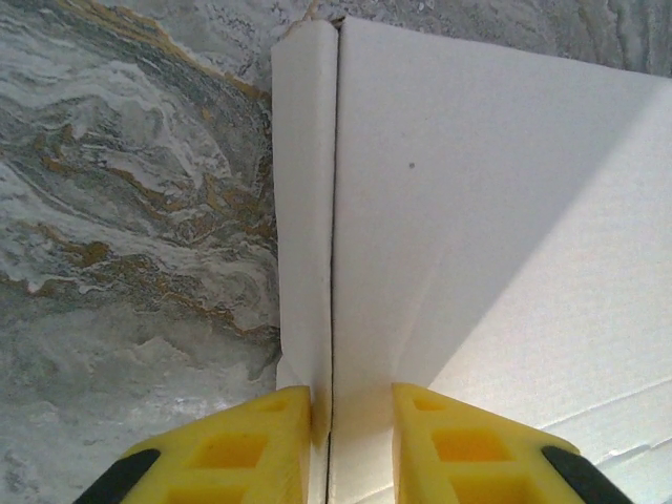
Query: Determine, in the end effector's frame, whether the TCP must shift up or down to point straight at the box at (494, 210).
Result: Up.
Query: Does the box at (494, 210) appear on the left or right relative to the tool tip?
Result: Right.
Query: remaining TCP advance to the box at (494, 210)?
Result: Approximately 1.9 cm.
